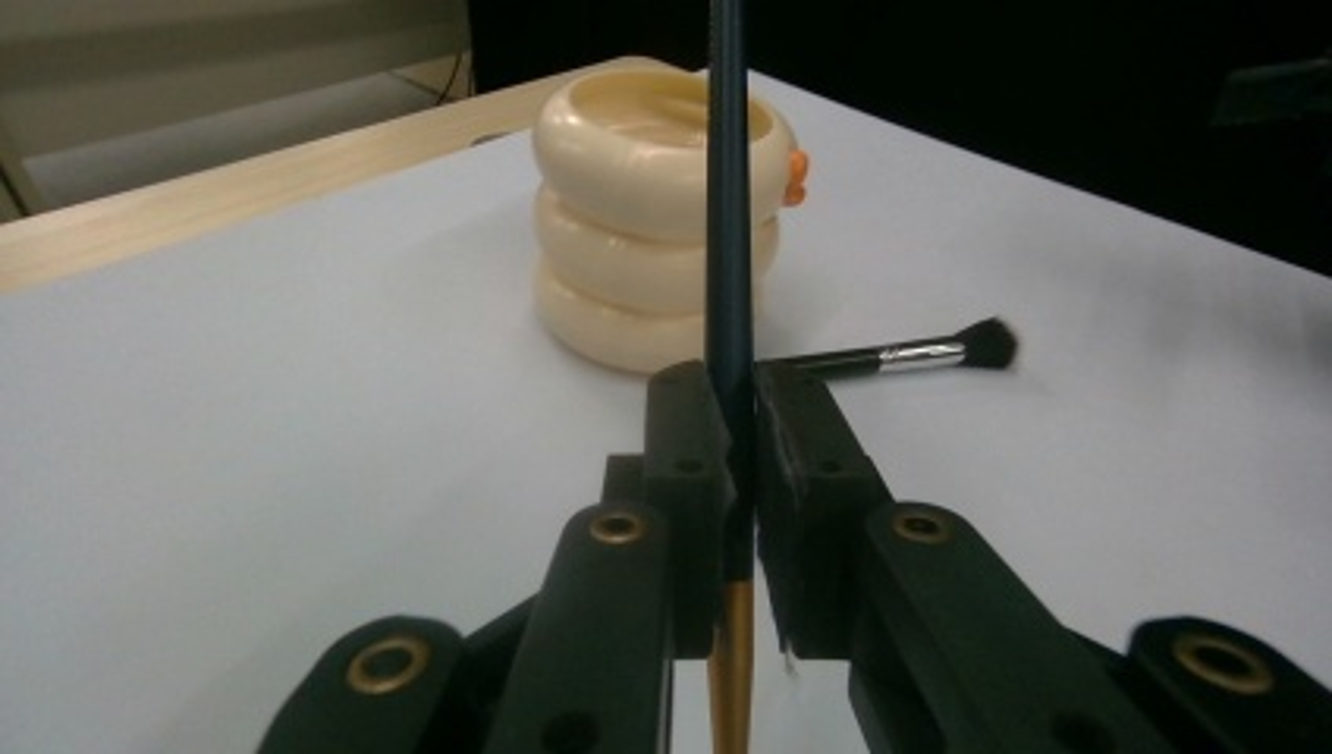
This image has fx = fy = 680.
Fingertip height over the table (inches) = 4.4
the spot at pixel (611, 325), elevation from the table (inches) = 1.0
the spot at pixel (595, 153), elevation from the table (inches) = 3.6
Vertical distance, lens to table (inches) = 7.6
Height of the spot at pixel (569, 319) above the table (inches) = 0.8
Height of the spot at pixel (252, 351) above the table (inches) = 0.0
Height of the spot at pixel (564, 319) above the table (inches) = 0.8
